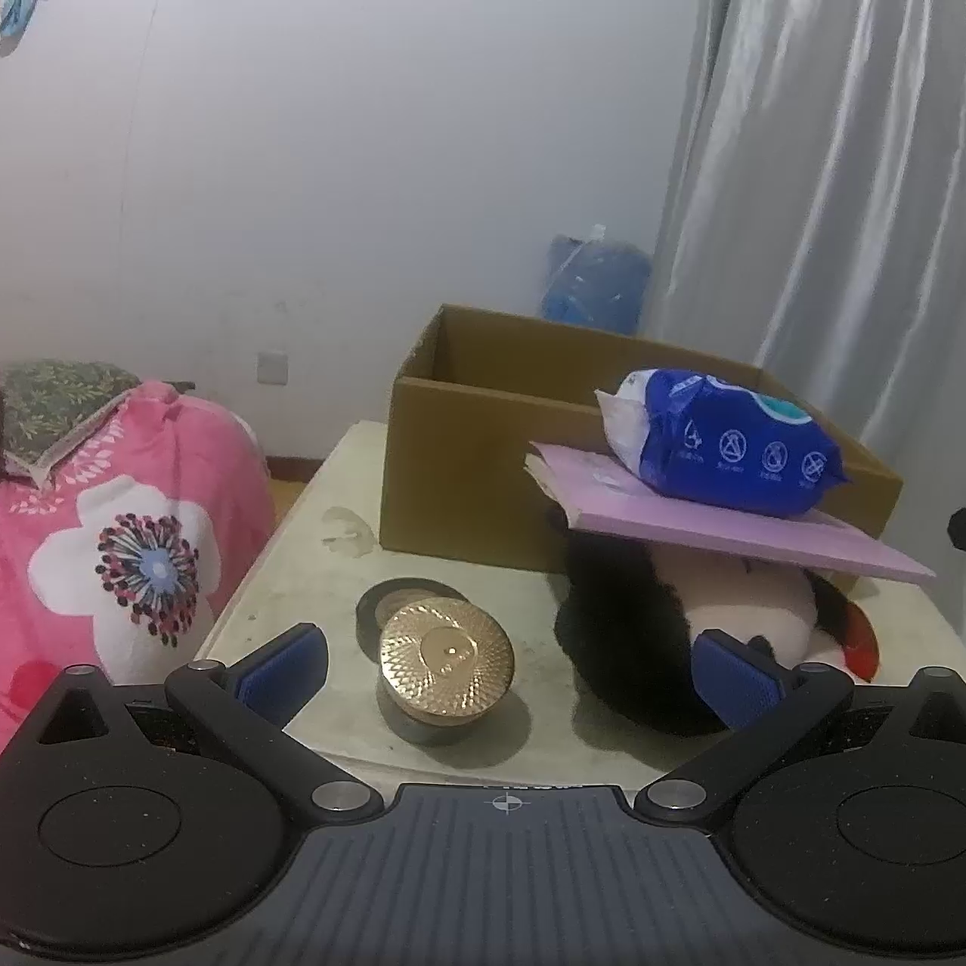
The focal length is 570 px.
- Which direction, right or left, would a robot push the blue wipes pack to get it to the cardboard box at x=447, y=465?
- left
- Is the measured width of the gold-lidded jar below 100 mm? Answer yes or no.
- yes
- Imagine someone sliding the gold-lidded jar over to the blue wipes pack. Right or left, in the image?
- right
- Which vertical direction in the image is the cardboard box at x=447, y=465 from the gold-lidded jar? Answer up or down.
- up
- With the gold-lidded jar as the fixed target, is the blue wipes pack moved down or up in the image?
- down
